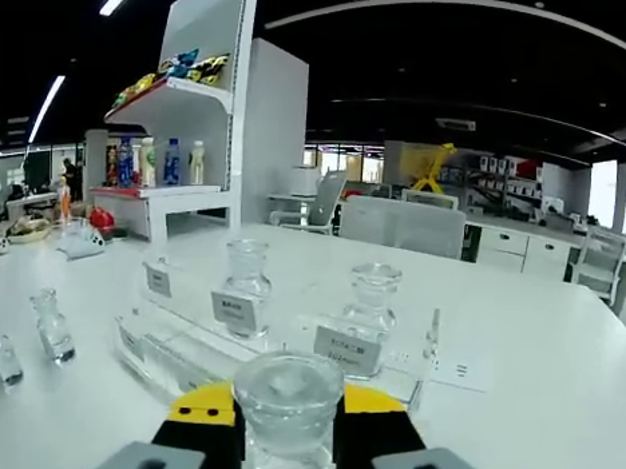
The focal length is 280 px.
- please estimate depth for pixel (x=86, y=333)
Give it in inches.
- approx. 11.4 in
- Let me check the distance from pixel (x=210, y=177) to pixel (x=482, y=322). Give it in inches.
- approx. 40.1 in
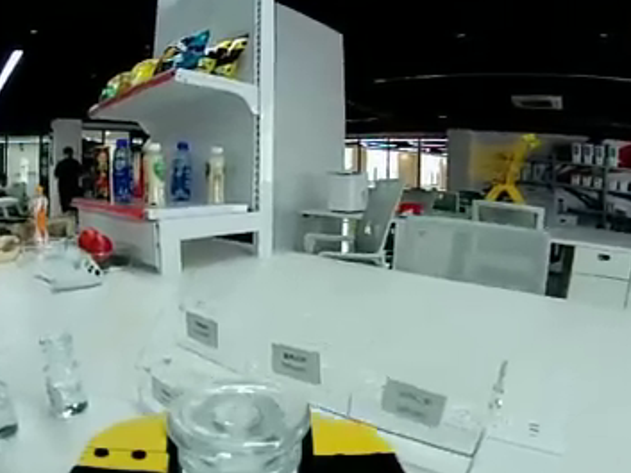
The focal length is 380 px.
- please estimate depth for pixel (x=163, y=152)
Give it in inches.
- approx. 52.5 in
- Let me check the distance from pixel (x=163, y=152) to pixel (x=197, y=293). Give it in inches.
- approx. 31.2 in
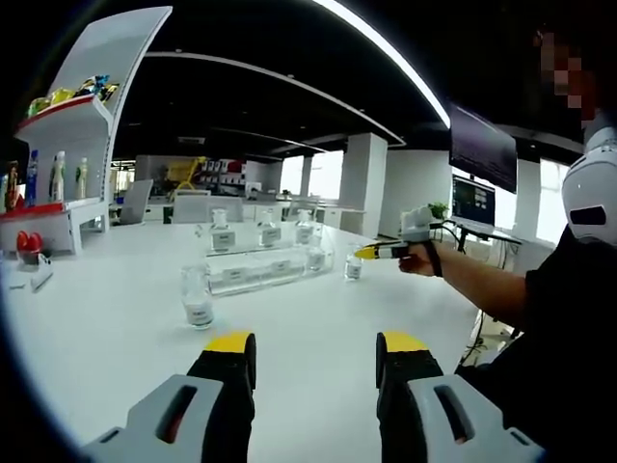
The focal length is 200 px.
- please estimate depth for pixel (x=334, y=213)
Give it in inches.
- approx. 133.0 in
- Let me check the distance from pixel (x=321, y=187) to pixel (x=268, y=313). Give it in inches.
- approx. 207.3 in
